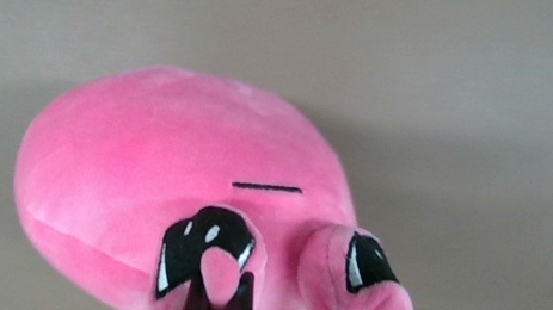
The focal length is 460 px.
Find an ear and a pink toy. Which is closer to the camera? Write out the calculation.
Ear: at (355, 297), depth: about 16.7 cm
Pink toy: at (160, 177), depth: about 19.5 cm
Comparison: 16.7 < 19.5
Answer: ear
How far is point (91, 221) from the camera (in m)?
0.19
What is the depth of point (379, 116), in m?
0.42
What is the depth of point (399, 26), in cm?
41.1
